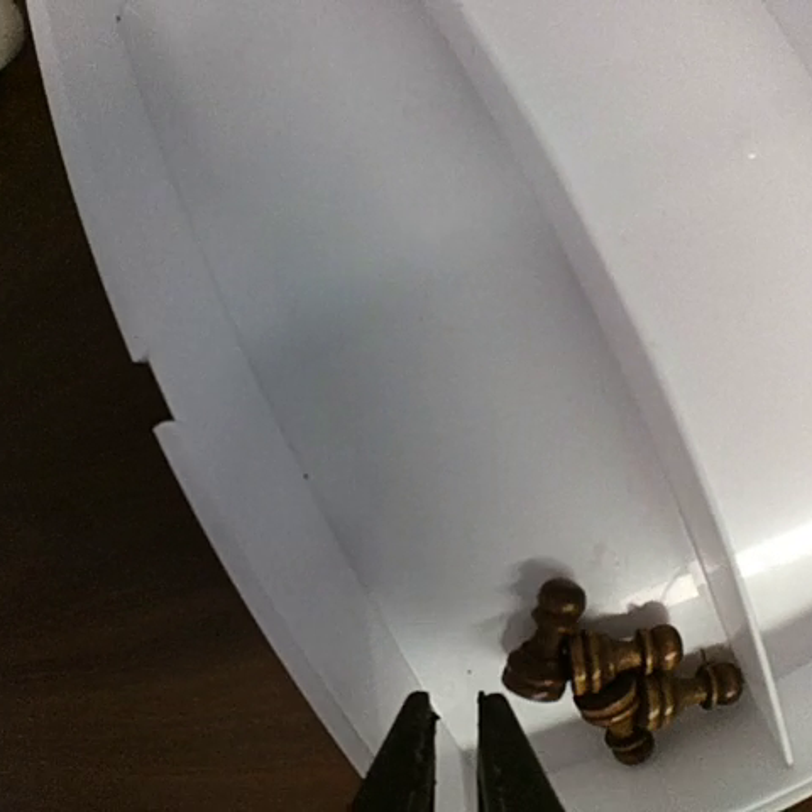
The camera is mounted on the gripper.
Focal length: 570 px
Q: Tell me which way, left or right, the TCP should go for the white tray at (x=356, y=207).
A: left
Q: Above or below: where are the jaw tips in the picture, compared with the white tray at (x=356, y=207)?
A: below
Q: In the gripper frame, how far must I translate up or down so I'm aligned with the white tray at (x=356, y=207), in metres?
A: up by 0.081
